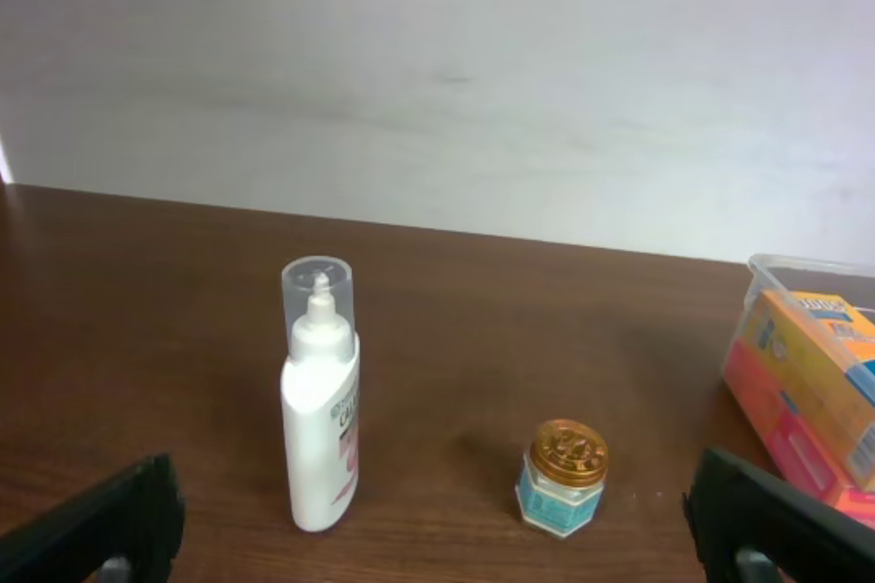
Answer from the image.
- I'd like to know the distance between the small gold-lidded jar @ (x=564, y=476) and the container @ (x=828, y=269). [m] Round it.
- ~0.28m
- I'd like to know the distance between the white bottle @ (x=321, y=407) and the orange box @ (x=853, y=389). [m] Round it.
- ~0.28m
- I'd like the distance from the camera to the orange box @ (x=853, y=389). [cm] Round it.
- ~29cm
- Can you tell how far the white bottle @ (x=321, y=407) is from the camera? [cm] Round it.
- ~23cm
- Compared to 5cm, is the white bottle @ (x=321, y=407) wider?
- no
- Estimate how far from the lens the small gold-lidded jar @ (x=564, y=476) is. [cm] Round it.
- ~26cm
